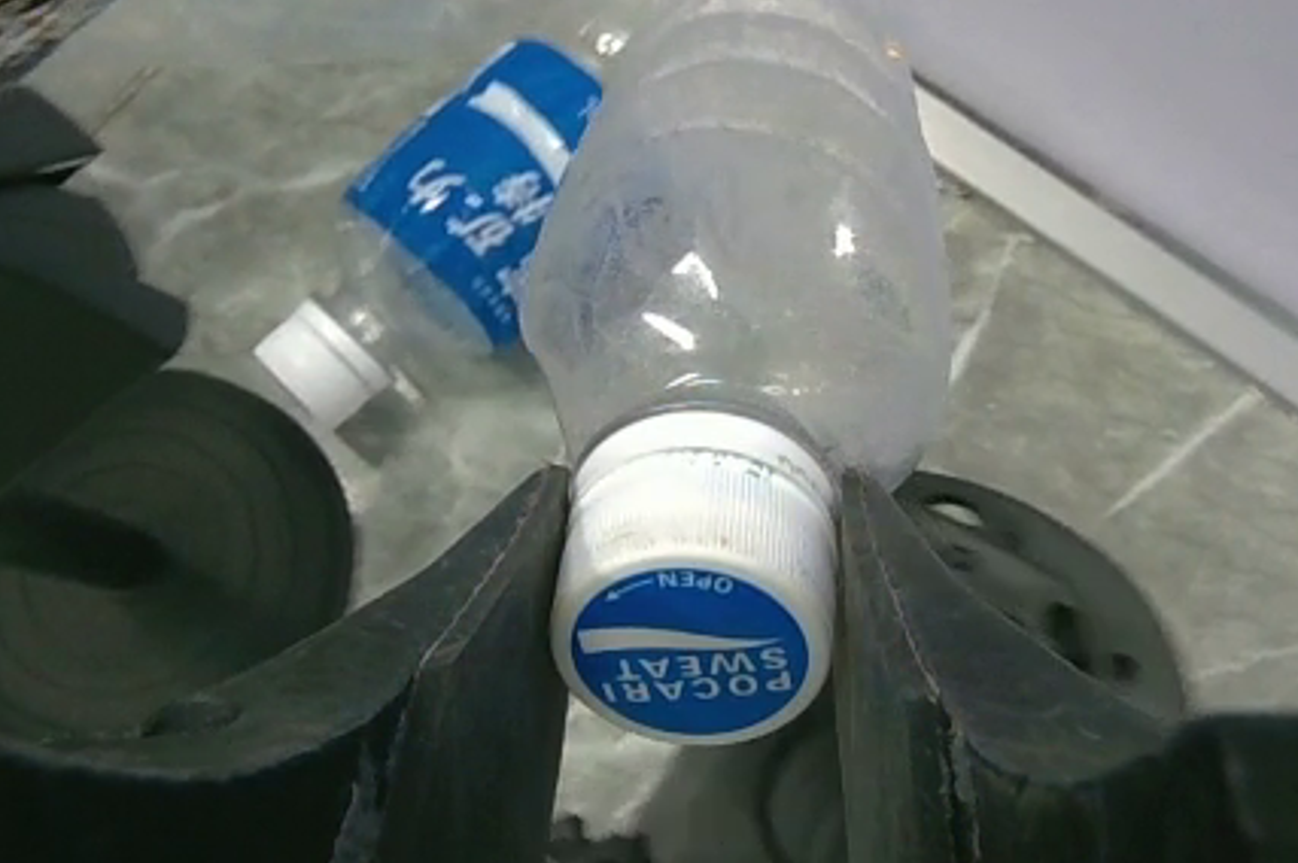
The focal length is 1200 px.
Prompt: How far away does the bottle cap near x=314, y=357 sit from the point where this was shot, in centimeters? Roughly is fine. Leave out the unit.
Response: 31

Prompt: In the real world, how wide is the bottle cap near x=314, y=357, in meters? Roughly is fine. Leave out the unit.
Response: 0.03

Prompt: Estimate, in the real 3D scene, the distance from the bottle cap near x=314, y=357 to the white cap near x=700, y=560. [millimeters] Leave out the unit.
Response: 216

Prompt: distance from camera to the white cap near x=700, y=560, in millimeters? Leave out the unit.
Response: 118

